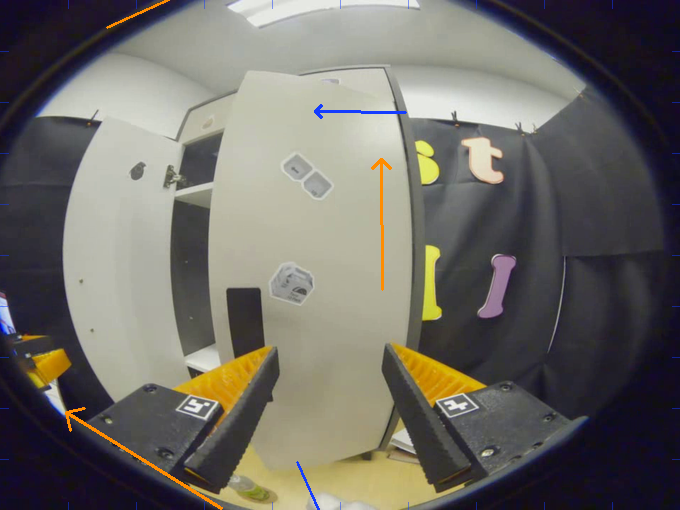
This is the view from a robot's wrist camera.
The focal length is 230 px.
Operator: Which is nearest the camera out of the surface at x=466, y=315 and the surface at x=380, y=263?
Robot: surface at x=380, y=263
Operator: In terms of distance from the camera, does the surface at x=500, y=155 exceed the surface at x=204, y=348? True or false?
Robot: true
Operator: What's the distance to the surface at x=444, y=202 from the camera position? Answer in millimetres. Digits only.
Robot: 806
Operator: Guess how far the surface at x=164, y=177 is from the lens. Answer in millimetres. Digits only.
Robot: 364
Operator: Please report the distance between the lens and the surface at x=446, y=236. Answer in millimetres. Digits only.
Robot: 794
